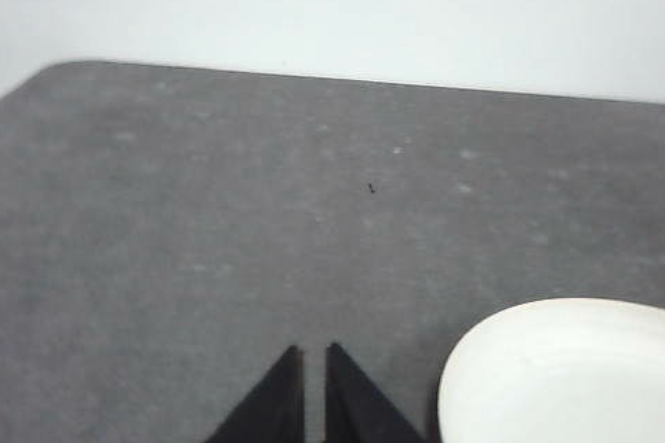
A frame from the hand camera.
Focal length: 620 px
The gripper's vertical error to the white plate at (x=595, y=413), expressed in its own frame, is 0.13 m down.
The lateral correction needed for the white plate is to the right.
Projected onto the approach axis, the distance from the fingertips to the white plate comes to 0.15 m.
